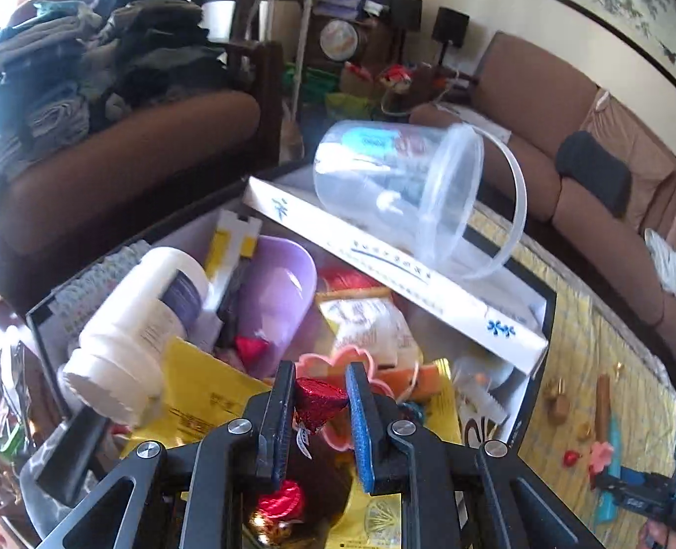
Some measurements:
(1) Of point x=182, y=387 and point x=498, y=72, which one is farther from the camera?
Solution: Point x=498, y=72.
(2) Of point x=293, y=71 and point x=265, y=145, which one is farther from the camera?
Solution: Point x=293, y=71.
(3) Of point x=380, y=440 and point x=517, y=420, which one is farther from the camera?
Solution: Point x=517, y=420.
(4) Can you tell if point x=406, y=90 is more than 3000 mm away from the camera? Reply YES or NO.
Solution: NO.
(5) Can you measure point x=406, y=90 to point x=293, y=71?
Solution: Approximately 490 mm.
